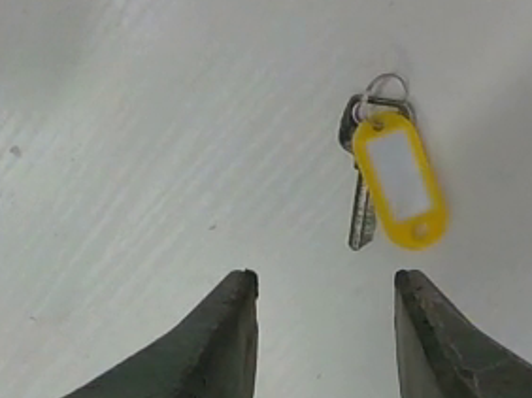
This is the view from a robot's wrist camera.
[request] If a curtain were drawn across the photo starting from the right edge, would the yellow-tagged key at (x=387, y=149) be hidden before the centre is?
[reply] yes
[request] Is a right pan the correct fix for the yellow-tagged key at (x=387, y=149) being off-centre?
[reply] yes
